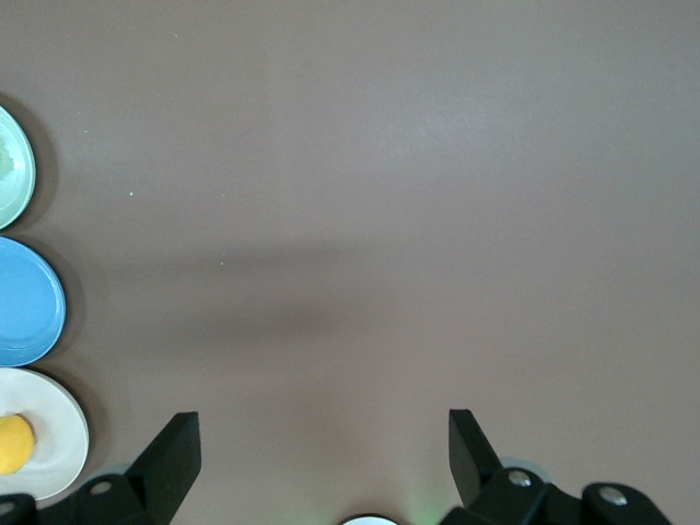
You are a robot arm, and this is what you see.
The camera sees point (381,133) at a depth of 56 cm.
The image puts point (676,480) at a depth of 65 cm.
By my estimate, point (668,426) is 63 cm from the camera.
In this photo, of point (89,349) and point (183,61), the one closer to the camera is point (183,61).
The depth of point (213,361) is 64 cm.
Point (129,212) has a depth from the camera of 60 cm.
